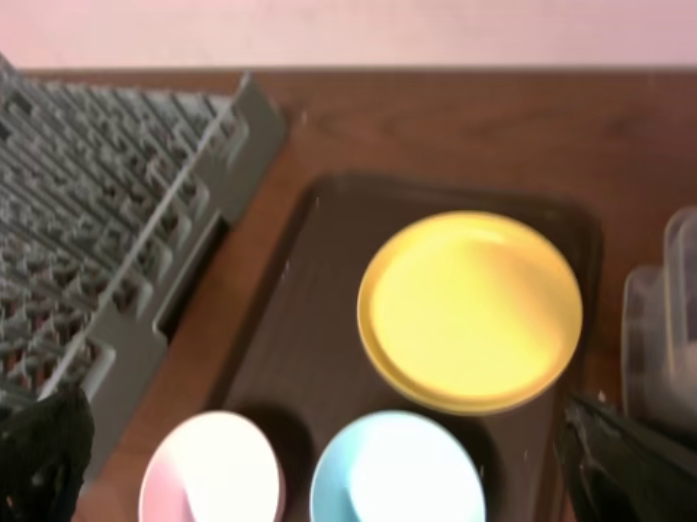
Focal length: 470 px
**Is point (461, 28) or point (635, 176) the nearer one?**
point (635, 176)

**What's the depth of point (465, 435) in this frame? I need it in centimeters. No need to be exact. Number only.**
38

**How far does point (244, 213) sit from point (635, 176)? I need it in centimeters. No need to be exact. Number only.**
41

**Tell me how far into the scene point (244, 213) sits, measured from the camera. I need it in centimeters. No need to be exact. Number only.**
55

